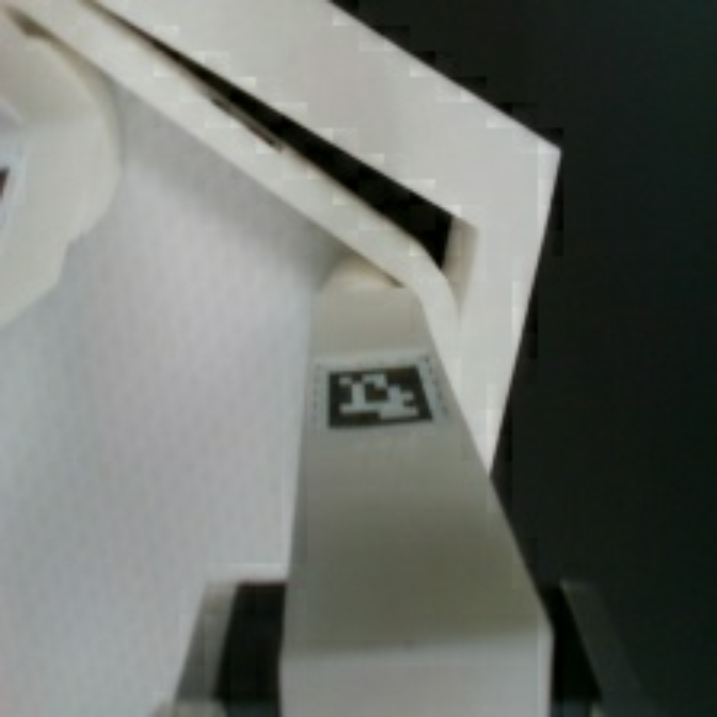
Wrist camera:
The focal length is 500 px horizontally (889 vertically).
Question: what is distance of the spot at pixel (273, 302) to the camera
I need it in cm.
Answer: 18.2 cm

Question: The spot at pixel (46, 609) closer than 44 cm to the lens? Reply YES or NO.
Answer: YES

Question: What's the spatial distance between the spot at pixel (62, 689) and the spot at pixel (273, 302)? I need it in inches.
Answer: 4.7 in

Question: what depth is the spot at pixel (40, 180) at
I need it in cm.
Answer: 11.9 cm

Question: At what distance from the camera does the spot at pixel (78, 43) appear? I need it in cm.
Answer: 14.1 cm

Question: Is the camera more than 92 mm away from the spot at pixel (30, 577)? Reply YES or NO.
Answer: YES

